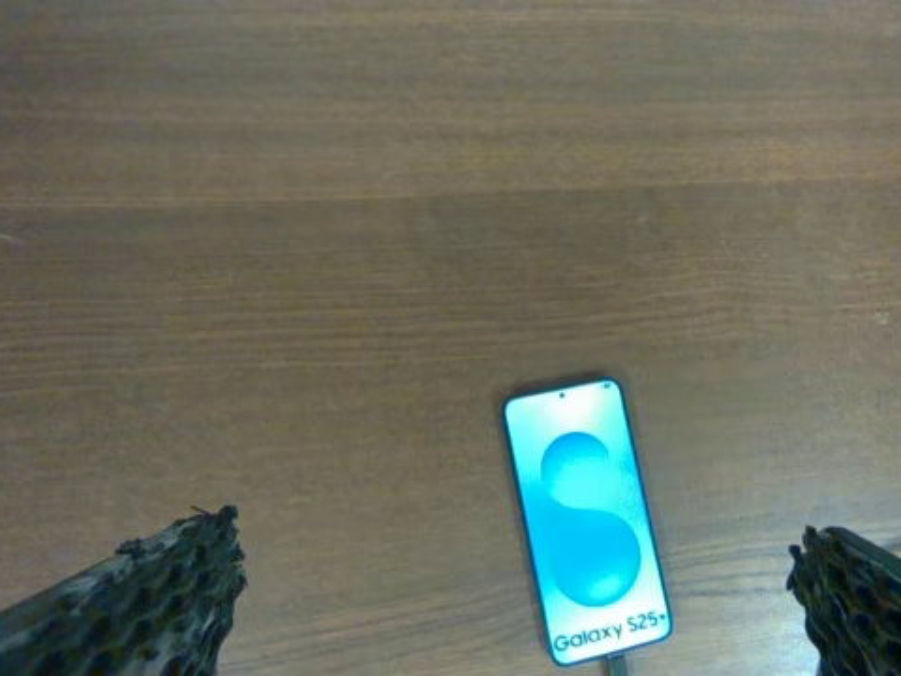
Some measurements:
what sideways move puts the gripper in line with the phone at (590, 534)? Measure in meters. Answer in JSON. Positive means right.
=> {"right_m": 0.036}
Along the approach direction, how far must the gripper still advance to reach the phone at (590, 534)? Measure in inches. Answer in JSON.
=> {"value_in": 8.0}
